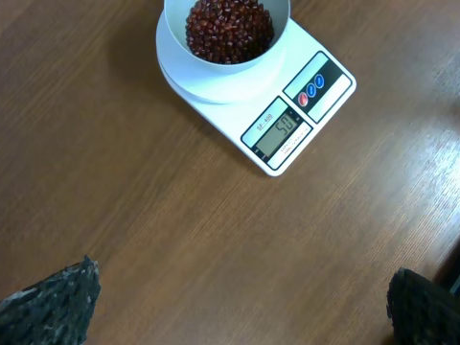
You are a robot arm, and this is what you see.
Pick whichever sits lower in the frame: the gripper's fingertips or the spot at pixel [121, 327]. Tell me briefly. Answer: The spot at pixel [121, 327] is lower in the frame.
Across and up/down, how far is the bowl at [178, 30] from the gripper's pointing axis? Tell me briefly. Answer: Go 2.8 inches left and 2.5 inches up.
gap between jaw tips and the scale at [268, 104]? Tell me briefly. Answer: Approximately 11.1 inches.
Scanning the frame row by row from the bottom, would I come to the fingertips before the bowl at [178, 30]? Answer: Yes.
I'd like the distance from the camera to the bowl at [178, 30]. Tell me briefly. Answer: Roughly 12.6 inches from the viewpoint.
